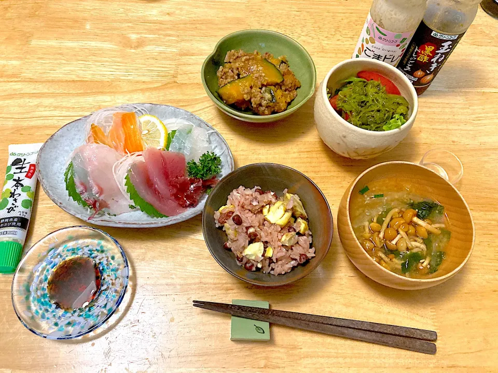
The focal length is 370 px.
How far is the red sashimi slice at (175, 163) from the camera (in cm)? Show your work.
Edge pixels: (173, 151), (173, 179)
Real size ≈ 3.0 cm
Apparent size = 179 − 151 = 28 px
Distance from the camera = focal length × real size ÷ apparent size = 370 × 3.0 ÷ 28 = 39.6 cm
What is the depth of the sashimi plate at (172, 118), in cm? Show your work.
Edge pixels: (36, 165), (233, 165)
Real size ≈ 22.3 cm
Apparent size = 233 − 36 = 197 px
Distance from the camera = focal length × real size ÷ apparent size = 370 × 22.3 ÷ 197 = 41.9 cm
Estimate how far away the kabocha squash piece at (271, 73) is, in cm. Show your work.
Edge pixels: (264, 58), (273, 85)
Real size ≈ 3.4 cm
Apparent size = √((273 − 264)² + (85 − 58)²) = 28 px
Distance from the camera = focal length × real size ÷ apparent size = 370 × 3.4 ÷ 28 = 44.9 cm
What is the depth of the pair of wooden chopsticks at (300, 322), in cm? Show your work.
Edge pixels: (193, 303), (435, 343)
Real size ≈ 22.7 cm
Apparent size = √((435 − 193)² + (343 − 303)²) = 245 px
Distance from the camera = focal length × real size ÷ apparent size = 370 × 22.7 ÷ 245 = 34.3 cm
